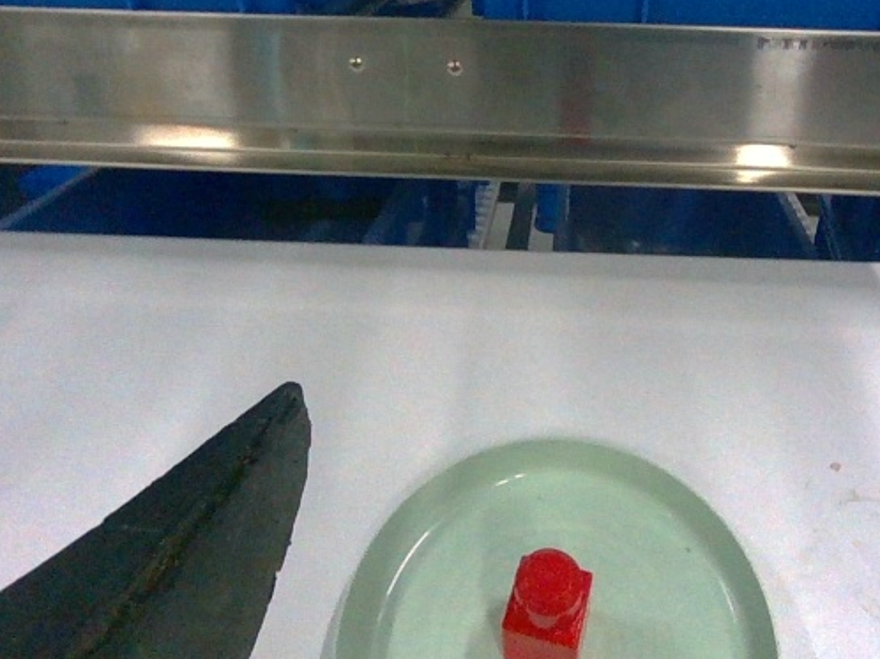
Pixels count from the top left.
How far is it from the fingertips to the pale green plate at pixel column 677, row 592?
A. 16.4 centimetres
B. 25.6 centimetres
B
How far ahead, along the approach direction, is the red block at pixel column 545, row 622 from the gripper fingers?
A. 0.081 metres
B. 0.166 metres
A
